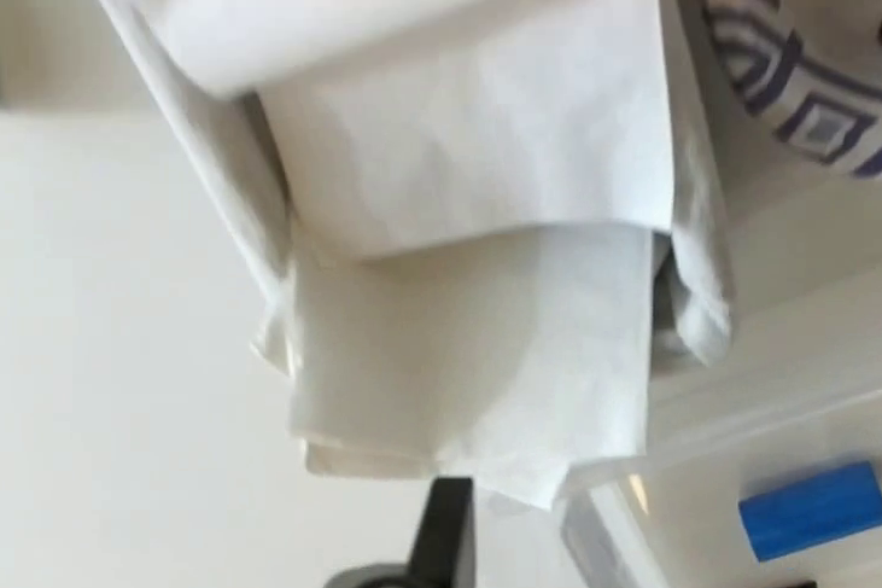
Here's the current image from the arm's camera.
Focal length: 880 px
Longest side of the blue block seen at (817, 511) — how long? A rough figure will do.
Looks like 6 centimeters.
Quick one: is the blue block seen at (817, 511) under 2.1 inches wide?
yes
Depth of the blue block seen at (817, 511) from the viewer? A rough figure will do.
Roughly 41 centimeters from the viewpoint.
